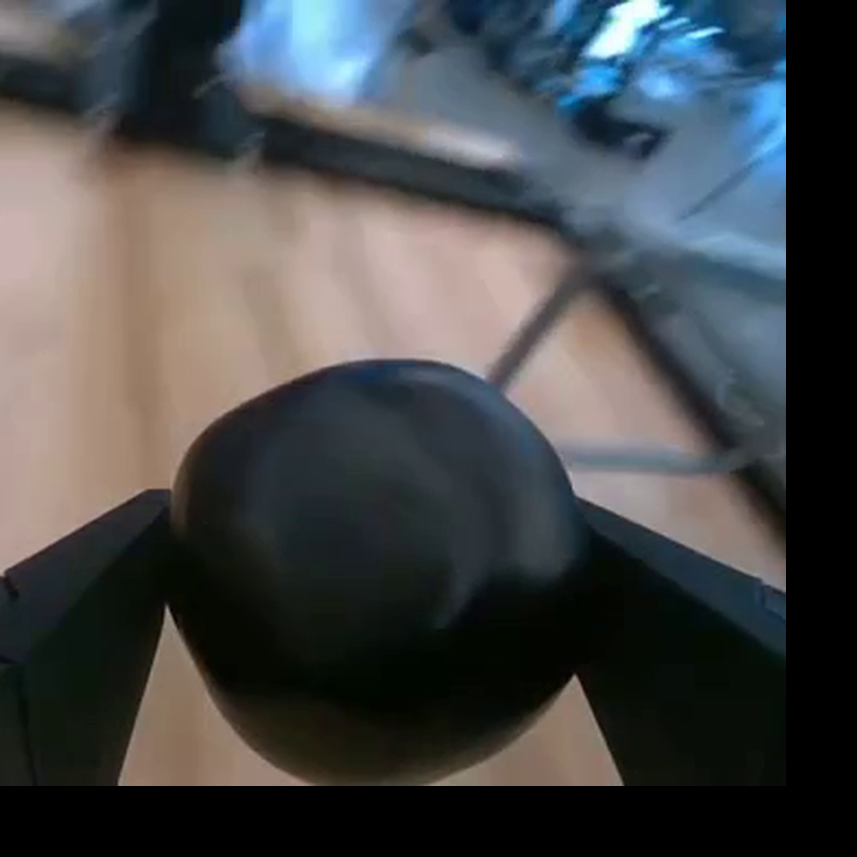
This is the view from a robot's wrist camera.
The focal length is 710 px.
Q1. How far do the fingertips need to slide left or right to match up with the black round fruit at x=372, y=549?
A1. left: 0.003 m

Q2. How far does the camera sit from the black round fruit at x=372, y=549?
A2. ~0.079 m

